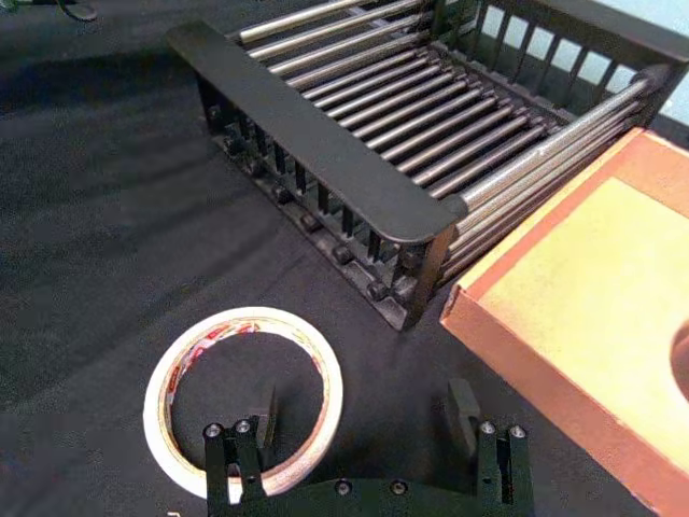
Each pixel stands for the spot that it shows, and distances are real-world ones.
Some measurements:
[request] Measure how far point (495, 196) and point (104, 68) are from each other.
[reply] 384 mm.
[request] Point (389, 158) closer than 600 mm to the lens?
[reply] Yes.
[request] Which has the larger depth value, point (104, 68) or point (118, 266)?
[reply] Point (104, 68).
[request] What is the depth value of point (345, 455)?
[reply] 196 mm.
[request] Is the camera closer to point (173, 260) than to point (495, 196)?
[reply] No.
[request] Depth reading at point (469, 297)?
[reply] 205 mm.
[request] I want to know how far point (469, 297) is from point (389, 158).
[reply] 142 mm.
